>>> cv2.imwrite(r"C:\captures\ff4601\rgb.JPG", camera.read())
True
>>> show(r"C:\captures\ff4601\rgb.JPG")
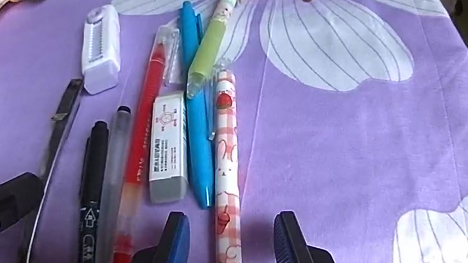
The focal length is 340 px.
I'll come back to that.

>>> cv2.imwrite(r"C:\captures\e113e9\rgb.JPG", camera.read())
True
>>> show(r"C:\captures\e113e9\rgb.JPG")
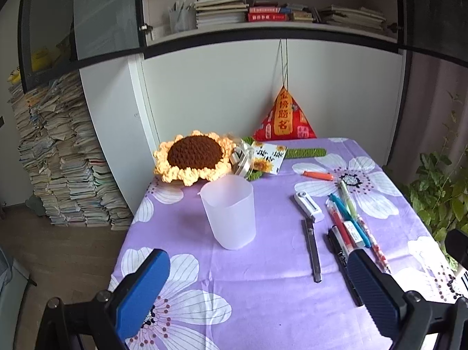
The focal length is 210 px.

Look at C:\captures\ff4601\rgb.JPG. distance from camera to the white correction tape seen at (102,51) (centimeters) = 19.5
